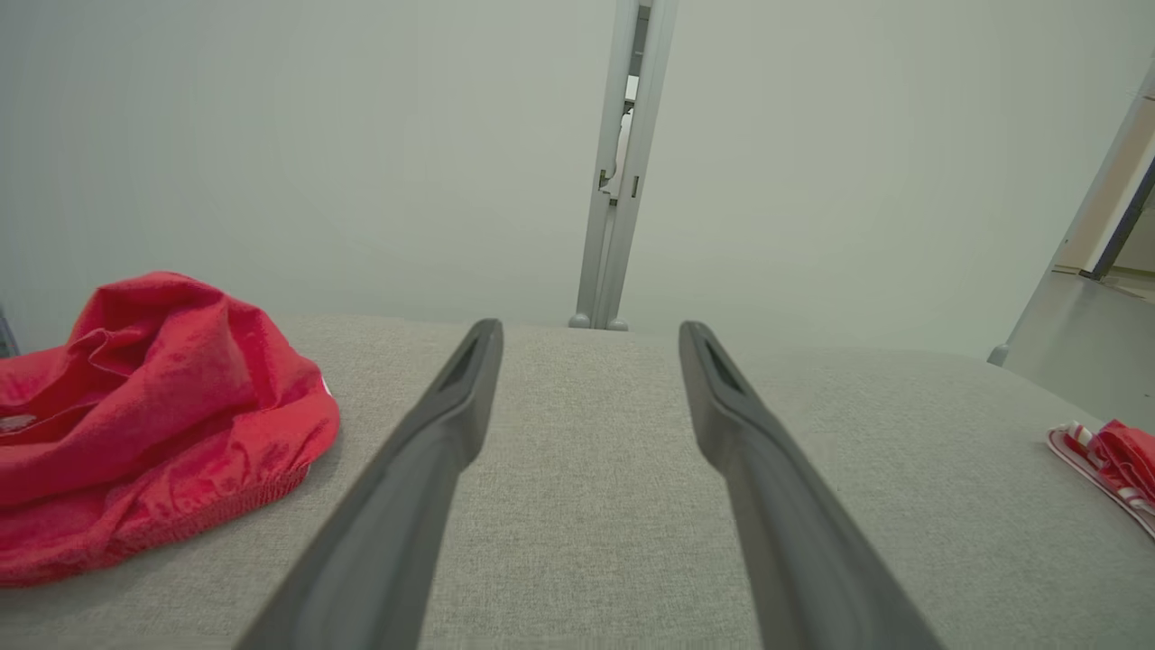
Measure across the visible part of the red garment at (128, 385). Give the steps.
Physical size ≈ 12.9 cm
Endpoints: (95, 293), (184, 538)
Apparent size = √((184 - 95)² + (538 - 293)²) = 261 px
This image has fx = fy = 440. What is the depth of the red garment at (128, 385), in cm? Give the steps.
Depth = focal length · physical size / apparent size = 440 · 12.9 / 261 = 21.7 cm
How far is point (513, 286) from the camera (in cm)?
80.2
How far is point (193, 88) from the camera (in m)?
0.609
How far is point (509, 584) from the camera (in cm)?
22.2
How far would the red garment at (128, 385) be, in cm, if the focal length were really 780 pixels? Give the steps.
Depth = focal length · physical size / apparent size = 780 · 12.9 / 261 = 38.6 cm
